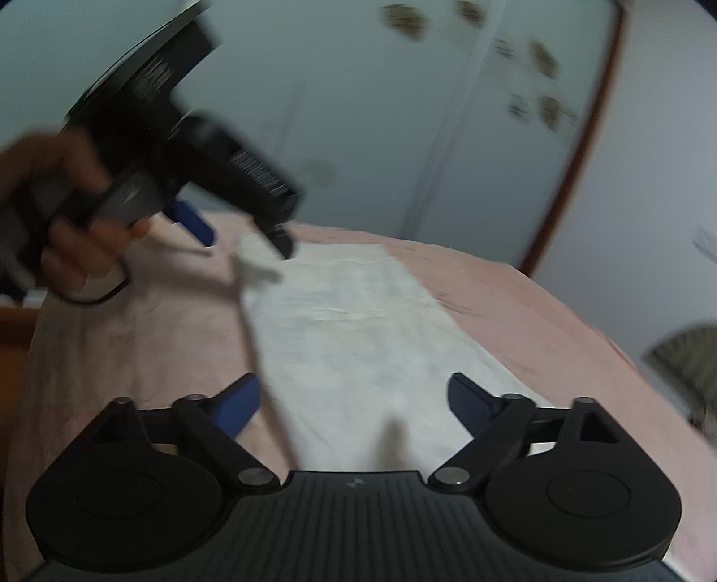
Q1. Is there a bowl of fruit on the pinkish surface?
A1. No, there isn't.

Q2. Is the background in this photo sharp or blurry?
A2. Somewhat blurry

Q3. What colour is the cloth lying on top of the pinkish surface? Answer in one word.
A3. White

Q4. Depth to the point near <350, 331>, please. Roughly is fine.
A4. 0.25m

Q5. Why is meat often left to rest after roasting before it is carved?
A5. Resting lets the juices settle back into the meat so that fewer run out when it is cut.

